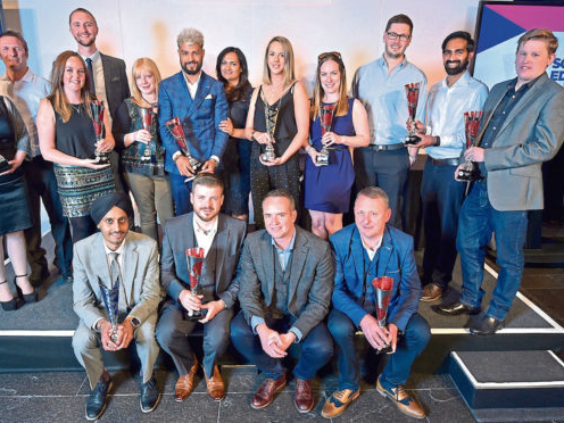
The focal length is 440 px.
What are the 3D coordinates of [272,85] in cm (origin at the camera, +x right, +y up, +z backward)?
(-7, 91, -323)

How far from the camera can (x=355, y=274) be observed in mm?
2645

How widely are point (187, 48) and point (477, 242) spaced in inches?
93.2

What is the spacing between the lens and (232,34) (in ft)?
15.8

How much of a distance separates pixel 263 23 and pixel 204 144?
217 cm

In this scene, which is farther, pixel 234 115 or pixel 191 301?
pixel 234 115

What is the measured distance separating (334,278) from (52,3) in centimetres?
421

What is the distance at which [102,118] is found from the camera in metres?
2.93

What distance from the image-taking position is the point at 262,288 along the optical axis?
2.71 metres

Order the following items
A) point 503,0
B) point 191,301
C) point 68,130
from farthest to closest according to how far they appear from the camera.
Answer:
point 503,0
point 68,130
point 191,301

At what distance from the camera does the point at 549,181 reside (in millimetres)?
5898

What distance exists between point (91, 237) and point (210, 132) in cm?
115

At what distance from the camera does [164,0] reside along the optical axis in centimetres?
466

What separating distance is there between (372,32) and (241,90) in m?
2.05

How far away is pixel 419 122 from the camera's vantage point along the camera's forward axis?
304cm

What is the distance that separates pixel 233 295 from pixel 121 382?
3.09 ft

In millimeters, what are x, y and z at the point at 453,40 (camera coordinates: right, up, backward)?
(1165, 1167, -3074)

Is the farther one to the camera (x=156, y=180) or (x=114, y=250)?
(x=156, y=180)

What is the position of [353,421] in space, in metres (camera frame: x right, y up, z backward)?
(0.41, -1.20, -2.56)

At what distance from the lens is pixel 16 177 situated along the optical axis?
9.88 feet

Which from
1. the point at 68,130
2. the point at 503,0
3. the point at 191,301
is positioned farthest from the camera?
the point at 503,0

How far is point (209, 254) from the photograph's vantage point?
9.03 feet

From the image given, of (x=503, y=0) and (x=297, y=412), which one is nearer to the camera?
(x=297, y=412)
